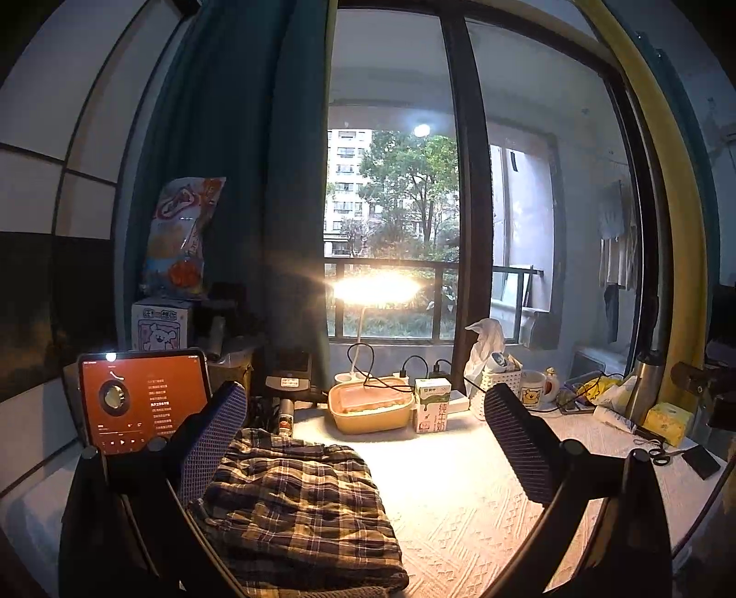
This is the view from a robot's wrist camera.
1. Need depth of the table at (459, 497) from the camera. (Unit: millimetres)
Approx. 331 mm
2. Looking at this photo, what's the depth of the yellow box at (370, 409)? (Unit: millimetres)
Approx. 512 mm
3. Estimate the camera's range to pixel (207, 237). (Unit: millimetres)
Approx. 578 mm
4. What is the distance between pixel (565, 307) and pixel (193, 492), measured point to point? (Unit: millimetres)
Approx. 2605 mm
